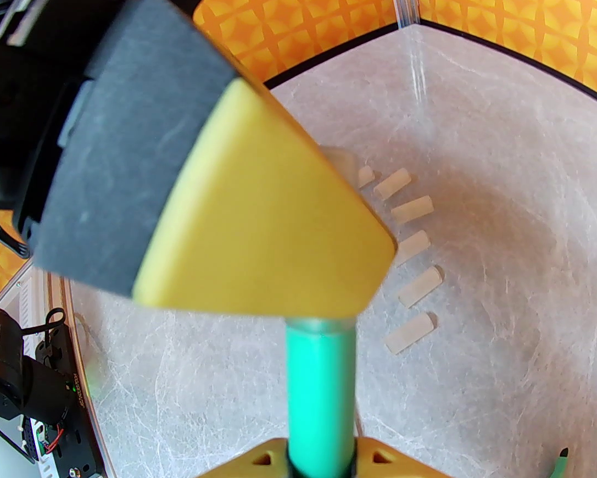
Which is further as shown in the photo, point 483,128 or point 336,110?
point 336,110

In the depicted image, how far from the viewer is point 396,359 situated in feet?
0.817

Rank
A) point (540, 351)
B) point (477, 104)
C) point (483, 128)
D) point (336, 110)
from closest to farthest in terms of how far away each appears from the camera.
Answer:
point (540, 351), point (483, 128), point (477, 104), point (336, 110)

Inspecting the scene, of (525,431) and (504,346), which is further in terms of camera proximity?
(504,346)

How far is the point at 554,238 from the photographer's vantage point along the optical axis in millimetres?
263

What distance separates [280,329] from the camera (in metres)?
0.291

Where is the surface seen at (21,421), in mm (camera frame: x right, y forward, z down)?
(-337, 295, 209)

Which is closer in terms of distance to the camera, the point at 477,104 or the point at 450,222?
the point at 450,222

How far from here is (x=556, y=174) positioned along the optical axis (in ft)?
0.988

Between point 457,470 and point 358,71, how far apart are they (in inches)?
20.31

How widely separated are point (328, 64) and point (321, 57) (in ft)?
0.182

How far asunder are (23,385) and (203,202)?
0.336 meters

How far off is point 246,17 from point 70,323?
0.502 metres

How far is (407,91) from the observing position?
1.457ft

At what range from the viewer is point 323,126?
17.33 inches

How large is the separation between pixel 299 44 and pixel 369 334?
1.669 feet

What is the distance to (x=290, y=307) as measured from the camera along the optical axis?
0.062 m

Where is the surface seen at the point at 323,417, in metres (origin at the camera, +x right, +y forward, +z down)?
(0.005, 0.069, 0.036)

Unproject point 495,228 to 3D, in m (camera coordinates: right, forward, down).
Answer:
(0.170, 0.287, -0.011)

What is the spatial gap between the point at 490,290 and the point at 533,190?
124 mm

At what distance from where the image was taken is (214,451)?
0.790 feet

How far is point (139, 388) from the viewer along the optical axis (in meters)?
0.291

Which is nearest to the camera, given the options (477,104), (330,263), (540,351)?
(330,263)
